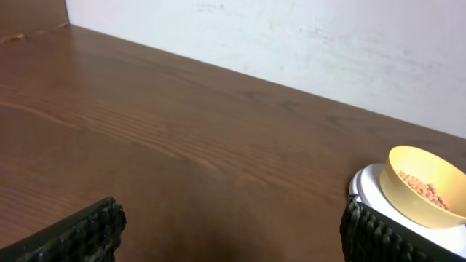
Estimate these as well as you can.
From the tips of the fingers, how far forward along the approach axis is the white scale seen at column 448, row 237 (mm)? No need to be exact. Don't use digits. one hundred thirty-five millimetres
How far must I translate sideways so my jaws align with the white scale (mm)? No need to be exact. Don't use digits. two hundred sixty-seven millimetres to the right
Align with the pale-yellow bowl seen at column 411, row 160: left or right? right
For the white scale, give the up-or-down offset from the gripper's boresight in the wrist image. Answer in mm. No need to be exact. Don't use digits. one hundred seventy-six millimetres down
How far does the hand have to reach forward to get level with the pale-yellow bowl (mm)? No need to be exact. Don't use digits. two hundred twenty-eight millimetres
